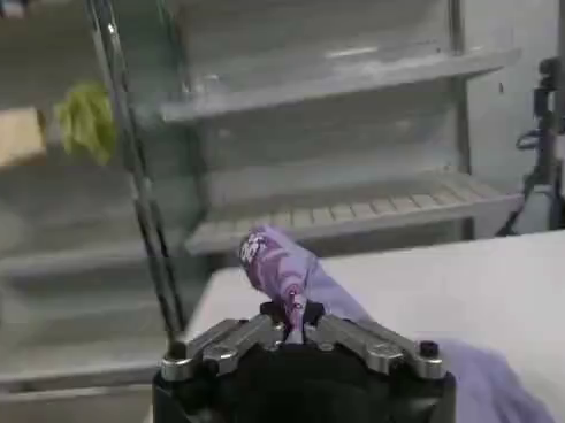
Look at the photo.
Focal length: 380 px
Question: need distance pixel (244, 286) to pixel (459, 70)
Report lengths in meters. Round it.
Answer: Around 0.77 m.

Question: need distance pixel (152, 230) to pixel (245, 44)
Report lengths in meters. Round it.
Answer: Around 0.73 m.

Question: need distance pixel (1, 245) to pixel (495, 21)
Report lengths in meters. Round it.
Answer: Around 1.85 m.

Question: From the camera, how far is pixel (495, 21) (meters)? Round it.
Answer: Around 1.29 m.

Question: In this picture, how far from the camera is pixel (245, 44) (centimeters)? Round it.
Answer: Around 129 cm.

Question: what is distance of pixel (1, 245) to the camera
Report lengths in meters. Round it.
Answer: Around 1.28 m.

